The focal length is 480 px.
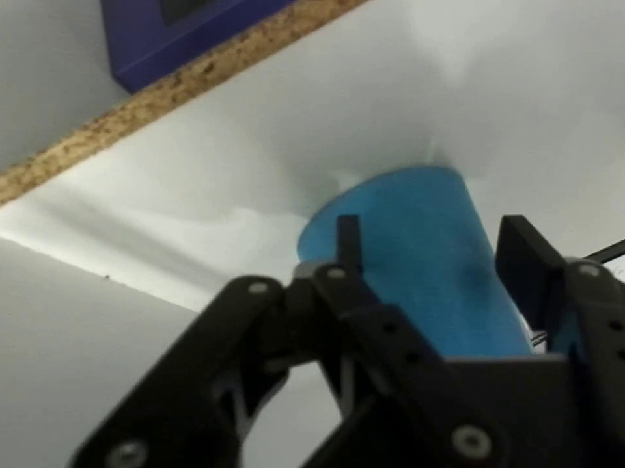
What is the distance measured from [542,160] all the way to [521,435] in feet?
0.56

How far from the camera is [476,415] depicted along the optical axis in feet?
0.23

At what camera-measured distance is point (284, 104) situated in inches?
5.73

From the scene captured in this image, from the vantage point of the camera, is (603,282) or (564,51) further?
(564,51)

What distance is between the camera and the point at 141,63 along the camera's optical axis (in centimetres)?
25.3

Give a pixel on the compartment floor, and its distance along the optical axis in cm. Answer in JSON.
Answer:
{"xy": [551, 129], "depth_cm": 19.4}

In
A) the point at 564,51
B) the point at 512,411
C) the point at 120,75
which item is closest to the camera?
the point at 512,411

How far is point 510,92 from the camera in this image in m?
0.17

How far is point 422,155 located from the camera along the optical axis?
18.4cm

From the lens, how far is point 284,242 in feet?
0.68

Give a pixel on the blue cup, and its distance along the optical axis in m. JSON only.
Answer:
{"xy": [416, 240], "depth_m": 0.168}

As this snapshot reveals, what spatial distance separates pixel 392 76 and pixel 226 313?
8.9cm

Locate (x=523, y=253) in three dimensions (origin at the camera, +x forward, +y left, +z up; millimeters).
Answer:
(138, -63, -6)

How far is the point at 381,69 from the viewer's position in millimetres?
144

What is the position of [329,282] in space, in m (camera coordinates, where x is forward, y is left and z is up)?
(0.116, -0.004, -0.012)

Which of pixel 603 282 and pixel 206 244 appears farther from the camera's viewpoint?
pixel 206 244

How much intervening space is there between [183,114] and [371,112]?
59 mm

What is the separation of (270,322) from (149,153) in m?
0.07

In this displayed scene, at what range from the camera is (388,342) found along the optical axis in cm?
8.6
